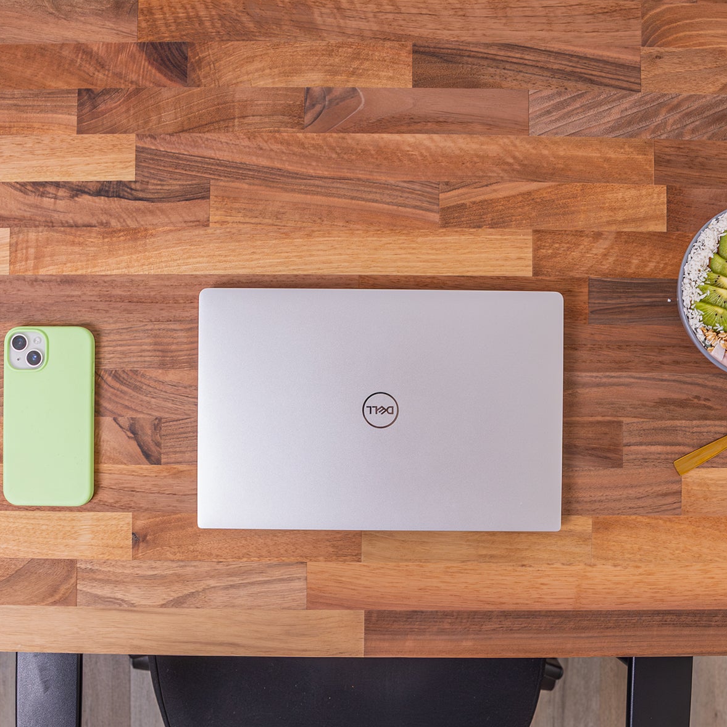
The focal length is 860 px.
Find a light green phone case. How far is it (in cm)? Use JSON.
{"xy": [49, 421], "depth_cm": 72.5}
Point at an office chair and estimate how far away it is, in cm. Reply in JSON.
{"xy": [353, 690], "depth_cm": 83.7}
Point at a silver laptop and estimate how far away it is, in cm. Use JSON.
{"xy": [379, 410], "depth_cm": 68.6}
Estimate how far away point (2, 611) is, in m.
0.728
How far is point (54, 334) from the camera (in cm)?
71.9
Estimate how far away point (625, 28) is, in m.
0.723
